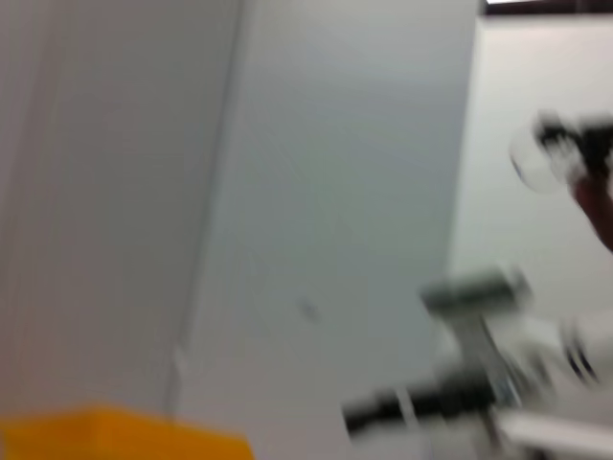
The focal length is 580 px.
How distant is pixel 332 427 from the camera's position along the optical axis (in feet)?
2.830

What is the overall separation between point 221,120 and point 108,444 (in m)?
0.527

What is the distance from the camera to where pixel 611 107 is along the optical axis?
2456mm

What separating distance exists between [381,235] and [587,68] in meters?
2.019

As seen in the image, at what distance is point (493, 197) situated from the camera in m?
2.614

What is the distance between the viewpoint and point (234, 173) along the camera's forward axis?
0.949 metres

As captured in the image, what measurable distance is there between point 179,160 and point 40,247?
0.930ft

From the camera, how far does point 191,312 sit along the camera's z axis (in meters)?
0.932

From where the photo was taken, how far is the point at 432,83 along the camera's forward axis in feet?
2.939

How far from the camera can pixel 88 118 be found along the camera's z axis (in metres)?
0.642

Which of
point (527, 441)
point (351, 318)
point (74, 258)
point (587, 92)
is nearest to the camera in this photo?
point (74, 258)

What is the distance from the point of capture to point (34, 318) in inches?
23.43

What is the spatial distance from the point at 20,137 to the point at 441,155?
22.65 inches

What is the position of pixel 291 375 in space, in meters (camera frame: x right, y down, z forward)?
(-0.013, 0.217, 0.886)

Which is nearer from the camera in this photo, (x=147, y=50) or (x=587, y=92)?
(x=147, y=50)

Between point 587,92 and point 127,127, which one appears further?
point 587,92

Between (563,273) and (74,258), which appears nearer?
(74,258)

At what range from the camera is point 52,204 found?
1.975ft

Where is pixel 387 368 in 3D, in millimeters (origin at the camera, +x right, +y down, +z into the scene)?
(128, 199, 857)

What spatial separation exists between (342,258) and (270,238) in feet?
0.392

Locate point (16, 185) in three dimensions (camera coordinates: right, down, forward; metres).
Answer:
(-0.269, -0.045, 0.560)

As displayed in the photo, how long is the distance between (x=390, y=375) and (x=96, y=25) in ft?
1.965

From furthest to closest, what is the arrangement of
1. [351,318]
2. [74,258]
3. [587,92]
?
[587,92], [351,318], [74,258]
